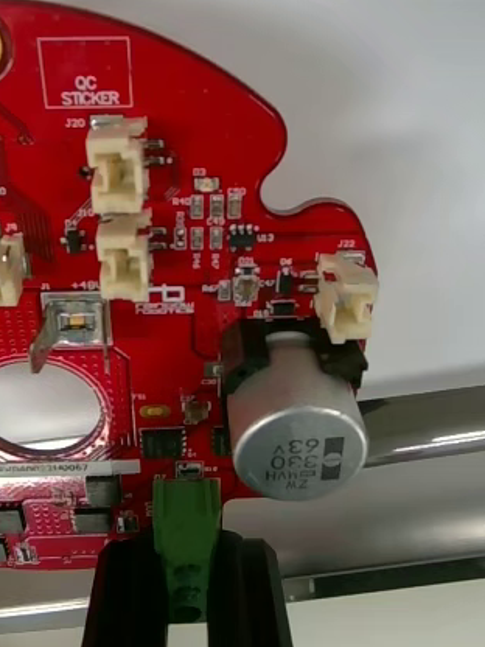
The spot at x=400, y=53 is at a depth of 9.1cm.
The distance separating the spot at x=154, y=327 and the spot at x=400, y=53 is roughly 5.6cm.
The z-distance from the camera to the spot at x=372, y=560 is 13.4cm.
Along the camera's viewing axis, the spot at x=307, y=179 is 10.3cm out.
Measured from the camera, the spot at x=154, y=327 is 9.5cm away.
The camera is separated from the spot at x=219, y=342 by 9.6cm.
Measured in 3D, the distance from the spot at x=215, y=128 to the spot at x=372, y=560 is 9.8cm.
